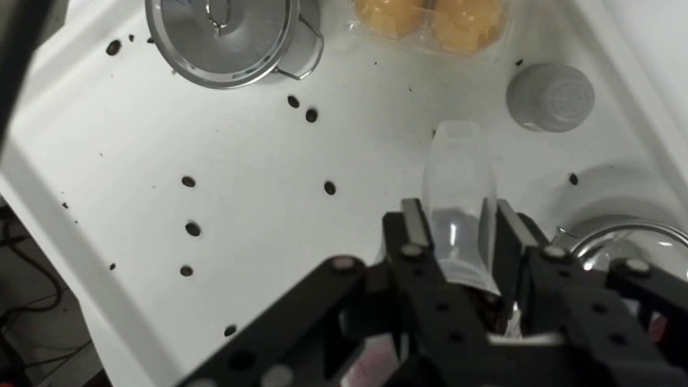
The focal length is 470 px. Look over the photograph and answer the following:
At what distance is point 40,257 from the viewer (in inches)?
53.72

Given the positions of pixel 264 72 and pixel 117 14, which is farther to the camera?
pixel 117 14

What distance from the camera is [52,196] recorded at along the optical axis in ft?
1.360

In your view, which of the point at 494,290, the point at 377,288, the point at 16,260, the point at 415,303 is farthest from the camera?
the point at 16,260

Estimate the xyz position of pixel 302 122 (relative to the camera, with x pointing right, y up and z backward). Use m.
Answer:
(-0.032, 0.054, -0.354)

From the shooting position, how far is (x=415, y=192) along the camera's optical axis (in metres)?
0.349

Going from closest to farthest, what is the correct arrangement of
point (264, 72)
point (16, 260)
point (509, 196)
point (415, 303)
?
point (415, 303), point (264, 72), point (509, 196), point (16, 260)

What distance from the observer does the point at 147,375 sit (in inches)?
16.27

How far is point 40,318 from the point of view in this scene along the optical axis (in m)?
1.417

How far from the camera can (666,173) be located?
1.002ft

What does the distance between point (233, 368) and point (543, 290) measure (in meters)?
0.073

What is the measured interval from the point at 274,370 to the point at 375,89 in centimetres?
27.3

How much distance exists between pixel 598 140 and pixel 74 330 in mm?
1514

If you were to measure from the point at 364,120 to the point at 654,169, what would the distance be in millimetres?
205

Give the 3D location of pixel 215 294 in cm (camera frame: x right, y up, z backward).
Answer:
(-10.9, -8.6, -40.6)

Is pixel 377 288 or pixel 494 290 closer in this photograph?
pixel 377 288

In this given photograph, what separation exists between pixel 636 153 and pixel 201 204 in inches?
12.98

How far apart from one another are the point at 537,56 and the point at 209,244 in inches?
11.48

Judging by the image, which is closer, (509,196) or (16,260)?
(509,196)

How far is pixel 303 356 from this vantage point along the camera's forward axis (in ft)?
0.322

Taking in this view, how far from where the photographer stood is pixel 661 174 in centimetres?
31.0

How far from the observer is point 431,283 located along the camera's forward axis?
10.9 cm

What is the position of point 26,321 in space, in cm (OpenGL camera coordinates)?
(-93.0, -37.4, -142.8)
